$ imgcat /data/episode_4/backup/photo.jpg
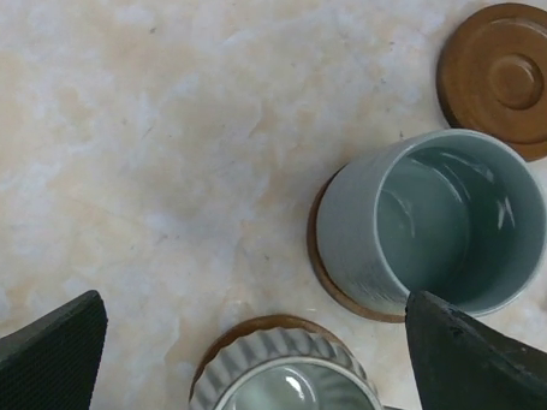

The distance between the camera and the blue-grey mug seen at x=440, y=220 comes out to 334 millimetres.
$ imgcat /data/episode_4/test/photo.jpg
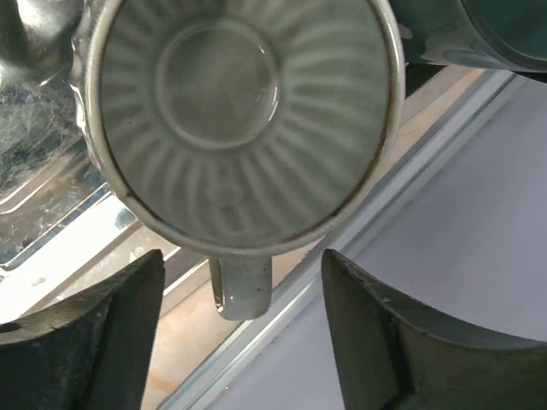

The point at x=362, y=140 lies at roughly 115 millimetres from the camera.
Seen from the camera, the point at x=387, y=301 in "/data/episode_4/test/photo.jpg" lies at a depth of 93 millimetres.
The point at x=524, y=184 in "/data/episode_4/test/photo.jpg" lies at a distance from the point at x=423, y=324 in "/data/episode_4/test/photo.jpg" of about 232 millimetres.
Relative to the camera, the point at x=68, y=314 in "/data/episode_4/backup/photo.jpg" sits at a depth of 119 millimetres.
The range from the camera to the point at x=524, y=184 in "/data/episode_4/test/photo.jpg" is 259 millimetres.
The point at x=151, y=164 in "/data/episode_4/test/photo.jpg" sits 104 millimetres from the camera.
